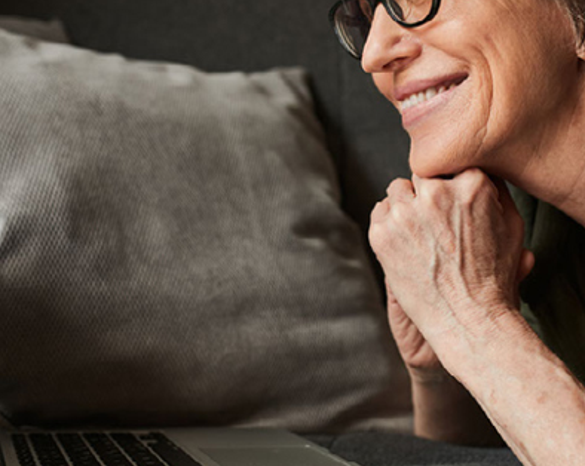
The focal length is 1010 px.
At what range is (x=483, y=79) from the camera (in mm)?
1063

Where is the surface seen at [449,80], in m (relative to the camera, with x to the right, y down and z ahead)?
(0.17, -0.17, 1.10)

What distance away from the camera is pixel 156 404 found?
1251 millimetres

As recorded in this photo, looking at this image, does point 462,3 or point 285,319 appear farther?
point 285,319

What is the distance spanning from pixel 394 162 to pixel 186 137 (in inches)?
16.5

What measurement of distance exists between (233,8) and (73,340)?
0.76m

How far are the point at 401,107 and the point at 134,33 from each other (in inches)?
28.4

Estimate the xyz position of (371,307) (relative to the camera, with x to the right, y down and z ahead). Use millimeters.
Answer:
(109, 103, 1407)

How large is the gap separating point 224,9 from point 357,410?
76 cm

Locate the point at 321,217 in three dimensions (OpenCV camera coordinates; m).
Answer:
(0.04, -0.02, 1.43)

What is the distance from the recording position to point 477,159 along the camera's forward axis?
3.60 ft

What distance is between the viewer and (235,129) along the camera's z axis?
143 cm

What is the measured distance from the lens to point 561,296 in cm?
124

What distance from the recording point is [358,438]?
131 cm

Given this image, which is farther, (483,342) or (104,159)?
(104,159)

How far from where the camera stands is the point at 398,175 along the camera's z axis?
1656 millimetres

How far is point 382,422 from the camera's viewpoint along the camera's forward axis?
4.51 feet

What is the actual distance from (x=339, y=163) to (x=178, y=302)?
1.71ft

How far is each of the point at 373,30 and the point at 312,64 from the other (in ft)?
1.87

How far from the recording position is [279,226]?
137cm

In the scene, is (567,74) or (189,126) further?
(189,126)
